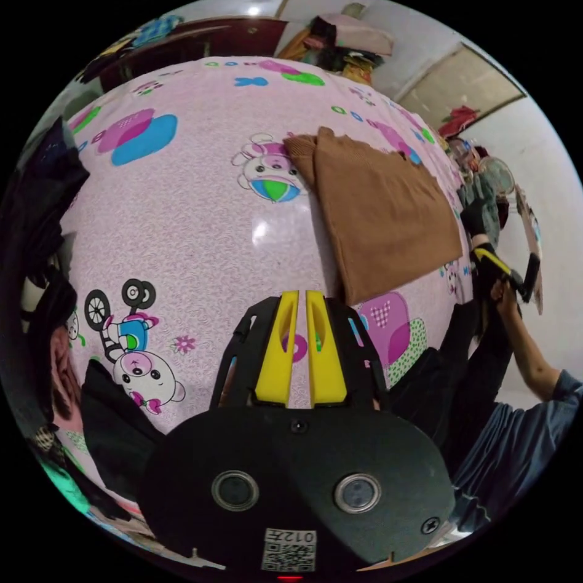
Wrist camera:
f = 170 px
Quick one: depth of the brown clothing at (380, 213), in metres? Answer in a sentence.
Answer: I'd estimate 0.316 metres.
Quick one: depth of the pink cartoon-print sheet at (199, 229), in metres? Answer in a sentence.
Answer: I'd estimate 0.219 metres.
Quick one: depth of the spot at (193, 175), in metres? Answer in a sentence.
Answer: I'd estimate 0.216 metres.
Quick one: depth of the spot at (353, 226), in metres? Answer in a sentence.
Answer: I'd estimate 0.284 metres.
Quick one: depth of the spot at (425, 200), in metres? Answer in a sentence.
Answer: I'd estimate 0.362 metres.
Quick one: depth of the spot at (224, 333), in metres? Answer in a sentence.
Answer: I'd estimate 0.222 metres.
